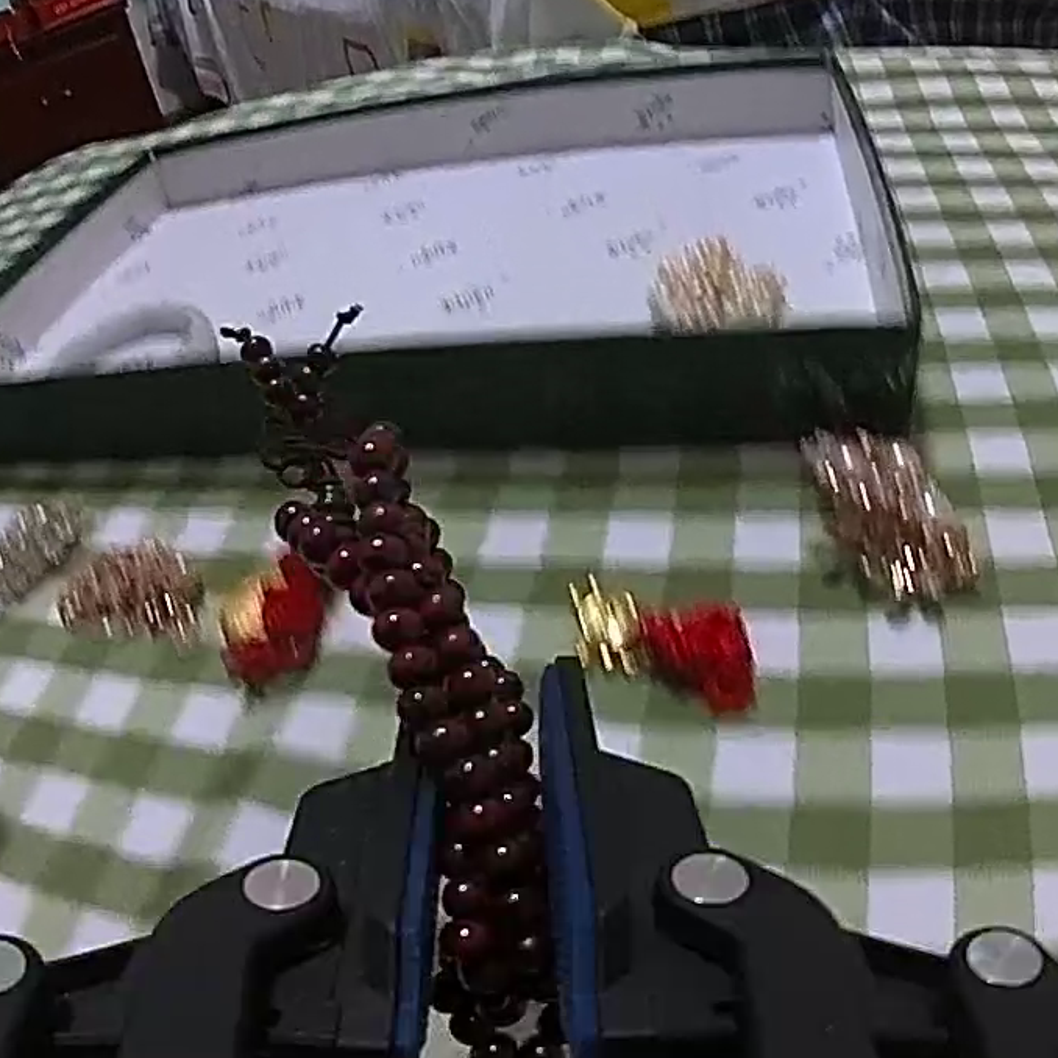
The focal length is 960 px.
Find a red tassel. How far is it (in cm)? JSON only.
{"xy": [706, 649], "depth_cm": 17.5}
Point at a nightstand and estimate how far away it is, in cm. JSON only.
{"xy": [72, 86], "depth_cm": 197.5}
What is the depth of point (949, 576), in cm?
17.8
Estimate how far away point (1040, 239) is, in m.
0.278
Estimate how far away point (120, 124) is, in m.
2.077
